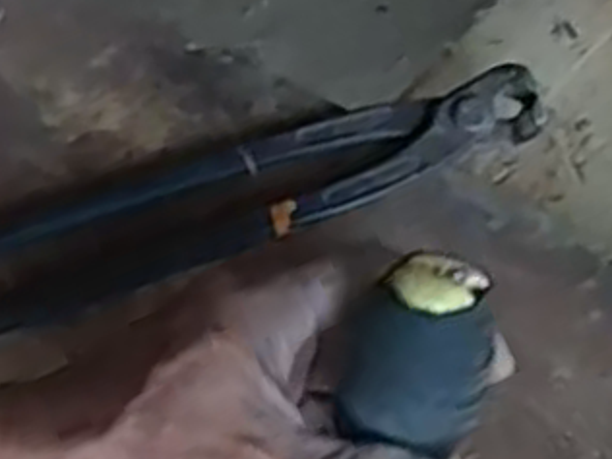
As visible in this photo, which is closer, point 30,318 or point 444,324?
point 444,324

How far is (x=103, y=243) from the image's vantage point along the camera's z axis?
0.467m

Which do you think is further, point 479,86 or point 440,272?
point 479,86

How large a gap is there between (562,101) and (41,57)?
0.202 meters

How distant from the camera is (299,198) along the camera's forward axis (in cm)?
46.8

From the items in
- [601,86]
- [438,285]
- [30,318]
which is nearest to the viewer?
[438,285]

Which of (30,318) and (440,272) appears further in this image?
(30,318)

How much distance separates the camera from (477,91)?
0.485 meters

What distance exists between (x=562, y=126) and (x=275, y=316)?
0.198 m

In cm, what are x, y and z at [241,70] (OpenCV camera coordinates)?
(-2.4, -5.9, 50.2)

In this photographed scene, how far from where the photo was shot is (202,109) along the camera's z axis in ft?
1.627

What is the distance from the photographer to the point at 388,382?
0.358 meters

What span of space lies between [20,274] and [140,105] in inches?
3.15

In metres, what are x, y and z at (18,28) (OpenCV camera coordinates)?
(-0.111, -0.078, 0.514)

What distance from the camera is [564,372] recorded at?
1.483 feet

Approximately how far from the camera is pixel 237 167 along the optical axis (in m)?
0.476

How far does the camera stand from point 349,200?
1.545 feet

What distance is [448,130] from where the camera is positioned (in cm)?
47.9

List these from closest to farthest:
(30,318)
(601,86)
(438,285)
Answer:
(438,285) → (30,318) → (601,86)

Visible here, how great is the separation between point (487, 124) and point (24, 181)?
16.6cm

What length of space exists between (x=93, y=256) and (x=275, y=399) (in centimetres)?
12.7

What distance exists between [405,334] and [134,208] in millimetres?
142

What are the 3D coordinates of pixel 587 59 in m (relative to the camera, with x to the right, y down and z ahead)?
(0.111, -0.067, 0.538)
